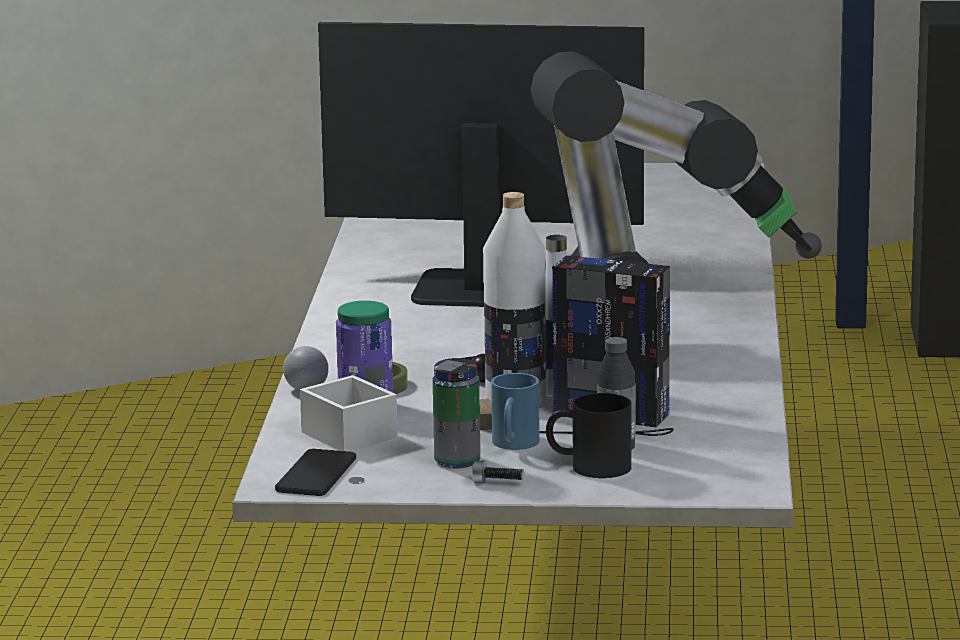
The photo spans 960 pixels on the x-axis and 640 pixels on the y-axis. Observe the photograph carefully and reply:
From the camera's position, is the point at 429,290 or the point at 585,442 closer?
the point at 585,442

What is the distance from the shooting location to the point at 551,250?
424.3 cm

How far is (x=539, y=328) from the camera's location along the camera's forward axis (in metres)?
4.209

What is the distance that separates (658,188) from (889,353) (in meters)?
1.811

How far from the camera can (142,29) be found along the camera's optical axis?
261.93 inches

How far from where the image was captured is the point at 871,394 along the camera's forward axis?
672.0 centimetres

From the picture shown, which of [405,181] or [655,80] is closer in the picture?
[405,181]

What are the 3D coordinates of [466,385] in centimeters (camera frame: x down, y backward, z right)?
(8.8, -398.6, -1.8)

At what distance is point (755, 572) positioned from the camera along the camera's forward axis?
576.9 cm

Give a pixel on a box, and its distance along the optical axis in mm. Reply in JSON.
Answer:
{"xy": [606, 313], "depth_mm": 4139}

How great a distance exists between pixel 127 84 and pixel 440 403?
2848 millimetres

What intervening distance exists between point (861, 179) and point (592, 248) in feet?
9.155

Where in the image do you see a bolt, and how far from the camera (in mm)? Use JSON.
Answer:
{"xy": [494, 472], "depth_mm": 3962}

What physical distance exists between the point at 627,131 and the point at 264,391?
2618mm

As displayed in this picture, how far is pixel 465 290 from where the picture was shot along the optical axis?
474.2 cm

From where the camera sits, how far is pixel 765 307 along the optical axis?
4667 millimetres

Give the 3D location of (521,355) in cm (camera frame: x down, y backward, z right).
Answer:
(5.0, -420.5, 5.9)

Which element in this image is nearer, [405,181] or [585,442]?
[585,442]

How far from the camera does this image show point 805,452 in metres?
6.380
